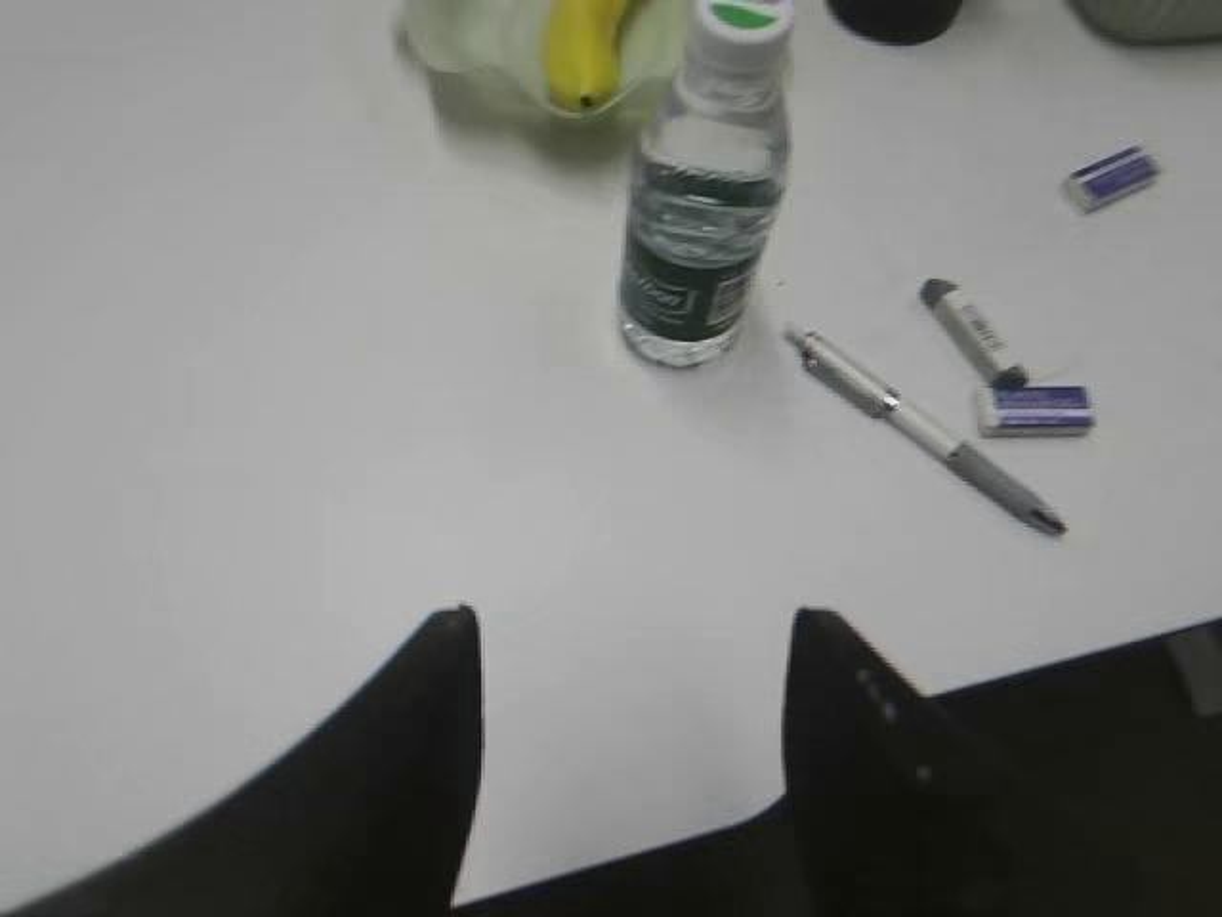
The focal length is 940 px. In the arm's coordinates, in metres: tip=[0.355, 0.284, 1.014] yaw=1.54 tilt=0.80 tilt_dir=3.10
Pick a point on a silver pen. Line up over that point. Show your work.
Silver pen: at (825, 362)
Spot straight below the gripper: (608, 804)
Gap right in the image ≈ 0.093 m
Gap up in the image ≈ 0.183 m
Image right, in the arm's axes = (cos(yaw), sin(yaw)) = (cos(1.54), sin(1.54)) = (0.031, 1.000)
Image up, in the arm's axes = (-sin(yaw), cos(yaw)) = (-1.000, 0.031)
Move = gap right · image right + gap up · image up = 0.093 · (0.031, 1.000) + 0.183 · (-1.000, 0.031) = (-0.180, 0.099) m
New position = tip + move = (0.355, 0.284) + (-0.180, 0.099) = (0.175, 0.383) m
Length of the move = √((-0.180)² + 0.099²) = 0.205 m
Lined up already (within 0.02 m)? 0.205 ≥ 0.02, so no
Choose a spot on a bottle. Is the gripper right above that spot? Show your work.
Bottle: at (711, 163)
Spot straight below the gripper: (608, 804)
Gap right in the image ≈ 0.030 m
Gap up in the image ≈ 0.195 m
Image right, in the arm's axes = (cos(yaw), sin(yaw)) = (cos(1.54), sin(1.54)) = (0.031, 1.000)
Image up, in the arm's axes = (-sin(yaw), cos(yaw)) = (-1.000, 0.031)
Move = gap right · image right + gap up · image up = 0.030 · (0.031, 1.000) + 0.195 · (-1.000, 0.031) = (-0.194, 0.036) m
New position = tip + move = (0.355, 0.284) + (-0.194, 0.036) = (0.161, 0.320) m
Length of the move = √((-0.194)² + 0.036²) = 0.197 m
Lined up (within 0.02 m)? 0.197 ≥ 0.02, so no
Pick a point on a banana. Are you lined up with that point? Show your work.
Banana: at (579, 46)
Spot straight below the gripper: (608, 804)
Gap right in the image ≈ -0.019 m
Gap up in the image ≈ 0.324 m
Image right, in the arm's axes = (cos(yaw), sin(yaw)) = (cos(1.54), sin(1.54)) = (0.031, 1.000)
Image up, in the arm's axes = (-sin(yaw), cos(yaw)) = (-1.000, 0.031)
Move = gap right · image right + gap up · image up = -0.019 · (0.031, 1.000) + 0.324 · (-1.000, 0.031) = (-0.325, -0.009) m
New position = tip + move = (0.355, 0.284) + (-0.325, -0.009) = (0.030, 0.275) m
Length of the move = √((-0.325)² + (-0.009)²) = 0.325 m
Lined up (within 0.02 m)? 0.325 ≥ 0.02, so no
